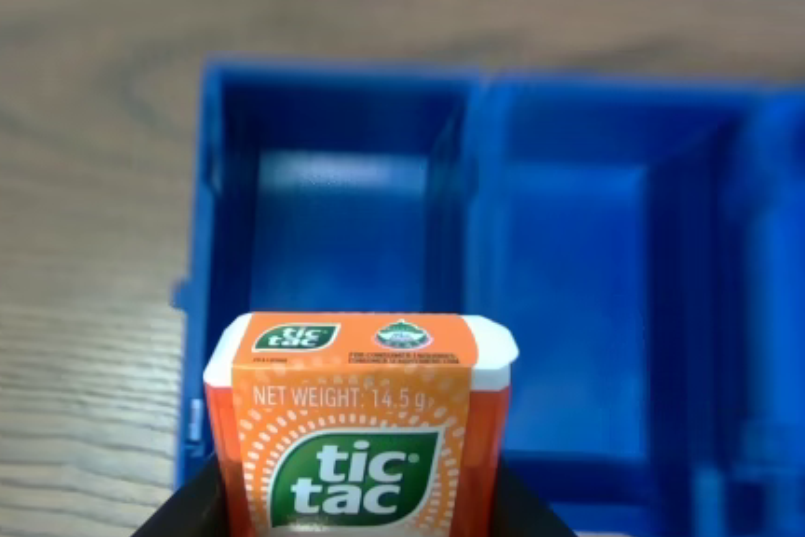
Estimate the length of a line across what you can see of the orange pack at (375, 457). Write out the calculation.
True size ≈ 3.2 cm
Endpoints: (218, 457), (496, 457)
Size in pixels = 496 - 218 = 278 px
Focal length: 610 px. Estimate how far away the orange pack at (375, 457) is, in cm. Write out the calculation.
Depth = focal length × true size / size in pixels = 610 × 3.2 / 278 = 7.0 cm
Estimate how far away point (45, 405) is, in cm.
28.2
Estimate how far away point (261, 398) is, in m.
0.067
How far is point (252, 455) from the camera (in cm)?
6.9
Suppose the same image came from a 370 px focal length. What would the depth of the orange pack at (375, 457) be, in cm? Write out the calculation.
Depth = focal length × true size / size in pixels = 370 × 3.2 / 278 = 4.3 cm
